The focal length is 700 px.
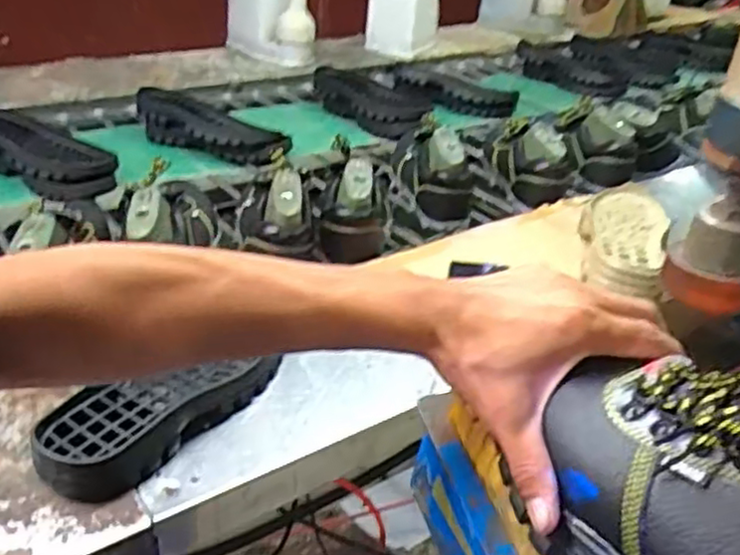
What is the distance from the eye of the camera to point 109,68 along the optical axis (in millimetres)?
1766

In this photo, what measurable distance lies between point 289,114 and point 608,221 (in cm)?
86.4

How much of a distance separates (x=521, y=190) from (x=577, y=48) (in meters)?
1.253

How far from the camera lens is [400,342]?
1.315ft

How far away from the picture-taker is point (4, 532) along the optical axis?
0.502m

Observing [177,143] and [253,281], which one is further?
[177,143]

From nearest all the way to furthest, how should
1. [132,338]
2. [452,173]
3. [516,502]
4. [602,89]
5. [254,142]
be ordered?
[132,338], [516,502], [452,173], [254,142], [602,89]

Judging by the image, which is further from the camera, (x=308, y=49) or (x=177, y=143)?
(x=308, y=49)

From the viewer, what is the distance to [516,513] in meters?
0.407

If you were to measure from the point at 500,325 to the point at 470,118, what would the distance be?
4.418 ft

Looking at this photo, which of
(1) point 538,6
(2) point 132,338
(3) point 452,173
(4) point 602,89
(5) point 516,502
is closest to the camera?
(2) point 132,338

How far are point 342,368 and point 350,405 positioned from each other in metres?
0.058

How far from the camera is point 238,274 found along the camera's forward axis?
1.241 ft

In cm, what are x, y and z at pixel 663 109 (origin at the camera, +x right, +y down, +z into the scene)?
(64.4, -36.8, 156.4)

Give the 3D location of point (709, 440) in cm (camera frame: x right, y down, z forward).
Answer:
(14.9, 7.1, 31.4)

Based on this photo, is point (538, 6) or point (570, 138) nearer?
point (570, 138)

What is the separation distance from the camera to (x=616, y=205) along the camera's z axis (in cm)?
107.1

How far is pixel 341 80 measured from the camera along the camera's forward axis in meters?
1.658

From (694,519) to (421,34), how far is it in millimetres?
2171

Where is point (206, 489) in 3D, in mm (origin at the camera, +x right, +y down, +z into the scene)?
(-130, 169, 554)

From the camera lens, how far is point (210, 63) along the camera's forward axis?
1.789 metres

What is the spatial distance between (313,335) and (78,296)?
127 millimetres

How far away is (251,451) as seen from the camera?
1.957ft
